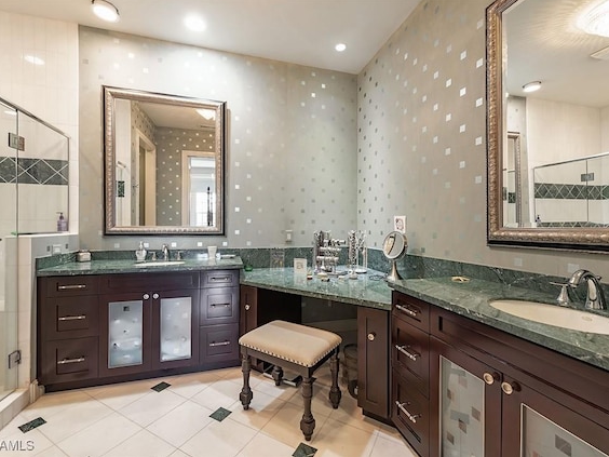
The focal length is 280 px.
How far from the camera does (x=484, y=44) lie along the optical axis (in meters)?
1.60

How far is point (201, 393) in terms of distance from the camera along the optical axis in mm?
2077

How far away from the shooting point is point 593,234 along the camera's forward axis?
1.14 m

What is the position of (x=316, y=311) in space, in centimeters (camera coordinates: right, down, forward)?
(14, 93, 309)

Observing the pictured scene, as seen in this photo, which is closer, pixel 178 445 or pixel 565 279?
pixel 565 279

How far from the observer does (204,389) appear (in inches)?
84.0

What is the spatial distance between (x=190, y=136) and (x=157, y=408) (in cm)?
231

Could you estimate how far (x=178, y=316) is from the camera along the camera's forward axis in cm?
231

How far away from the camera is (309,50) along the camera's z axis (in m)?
2.75

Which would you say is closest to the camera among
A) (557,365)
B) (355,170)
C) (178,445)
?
(557,365)

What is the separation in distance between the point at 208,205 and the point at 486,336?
2462 mm

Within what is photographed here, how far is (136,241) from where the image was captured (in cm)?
260

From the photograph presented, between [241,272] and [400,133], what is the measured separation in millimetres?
1854

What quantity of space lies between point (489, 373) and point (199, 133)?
2854 millimetres

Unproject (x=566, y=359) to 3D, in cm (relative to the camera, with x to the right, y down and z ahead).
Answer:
(75, 37, 79)

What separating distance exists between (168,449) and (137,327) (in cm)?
98

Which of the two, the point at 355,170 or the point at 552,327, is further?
the point at 355,170

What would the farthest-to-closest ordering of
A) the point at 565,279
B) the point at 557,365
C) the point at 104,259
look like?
the point at 104,259
the point at 565,279
the point at 557,365

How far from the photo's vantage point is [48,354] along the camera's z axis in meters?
2.02

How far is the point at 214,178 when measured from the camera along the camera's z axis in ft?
9.08

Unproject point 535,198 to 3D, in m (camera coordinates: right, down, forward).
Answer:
(1.17, -0.15, 1.40)

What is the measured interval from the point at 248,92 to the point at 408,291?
8.26ft

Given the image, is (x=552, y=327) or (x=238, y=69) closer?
(x=552, y=327)
